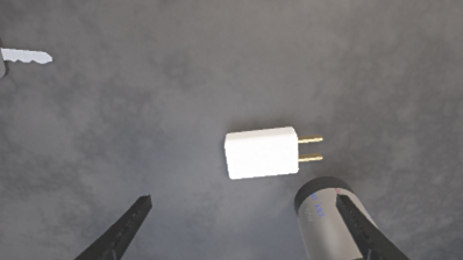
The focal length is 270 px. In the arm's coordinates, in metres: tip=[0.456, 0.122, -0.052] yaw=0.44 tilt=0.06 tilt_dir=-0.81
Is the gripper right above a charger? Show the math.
Charger: pixel (265, 152)
Going straight down, the gripper lands at: (243, 162)
Error right in the picture ≈ 0.013 m
Error up in the picture ≈ 0.007 m
Picture right, in the arm's axes = (cos(yaw), sin(yaw)) = (cos(0.44), sin(0.44)) = (0.905, 0.426)
Picture up, in the arm's axes = (-sin(yaw), cos(yaw)) = (-0.426, 0.905)
Move = error right × picture right + error up × picture up = 0.013 × (0.905, 0.426) + 0.007 × (-0.426, 0.905) = (0.009, 0.012) m
New position = tip + move = (0.456, 0.122) + (0.009, 0.012) = (0.465, 0.134) m
Distance to move = √(0.009² + 0.012²) = 0.015 m
Lined up (within 0.02 m)? 0.015 < 0.02, so yes
